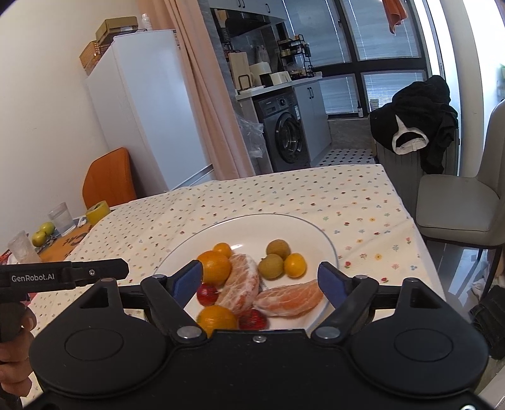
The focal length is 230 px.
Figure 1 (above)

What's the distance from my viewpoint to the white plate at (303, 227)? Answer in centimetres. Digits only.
26.6
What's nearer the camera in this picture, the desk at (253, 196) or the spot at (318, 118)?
desk at (253, 196)
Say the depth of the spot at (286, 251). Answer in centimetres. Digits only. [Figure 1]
26.0
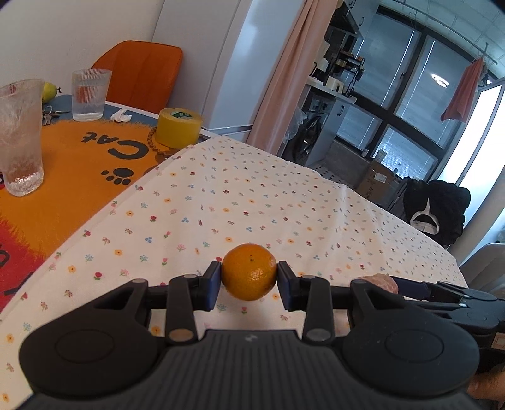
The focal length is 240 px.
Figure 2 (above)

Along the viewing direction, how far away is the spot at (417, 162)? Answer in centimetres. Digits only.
219.9
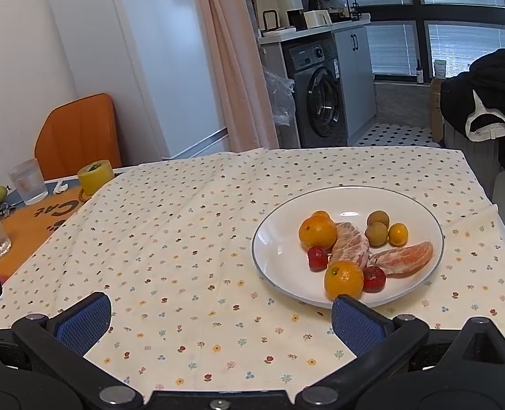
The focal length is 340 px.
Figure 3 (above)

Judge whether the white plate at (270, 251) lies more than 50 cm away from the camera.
nope
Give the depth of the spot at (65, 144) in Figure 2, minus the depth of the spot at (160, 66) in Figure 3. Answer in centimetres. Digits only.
-84.3
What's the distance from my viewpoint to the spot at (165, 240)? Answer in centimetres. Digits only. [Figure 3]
48.3
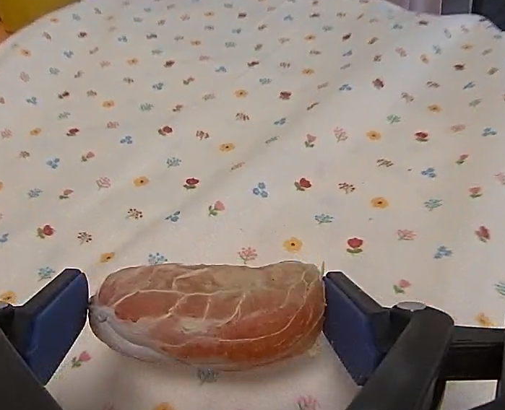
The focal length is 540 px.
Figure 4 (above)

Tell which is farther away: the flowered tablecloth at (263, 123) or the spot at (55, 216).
flowered tablecloth at (263, 123)
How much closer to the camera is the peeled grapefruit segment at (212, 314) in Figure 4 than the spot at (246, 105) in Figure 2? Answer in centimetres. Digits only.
86.2
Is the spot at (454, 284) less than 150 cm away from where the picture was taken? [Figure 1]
yep
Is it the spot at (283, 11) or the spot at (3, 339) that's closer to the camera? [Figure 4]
spot at (3, 339)
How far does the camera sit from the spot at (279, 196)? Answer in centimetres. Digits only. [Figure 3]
53.1
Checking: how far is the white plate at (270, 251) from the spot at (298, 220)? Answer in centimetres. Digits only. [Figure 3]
6.5
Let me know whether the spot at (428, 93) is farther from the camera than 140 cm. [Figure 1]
nope
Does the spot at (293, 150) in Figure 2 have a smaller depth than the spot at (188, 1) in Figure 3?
nope
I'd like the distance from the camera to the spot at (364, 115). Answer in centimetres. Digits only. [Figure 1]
231.0
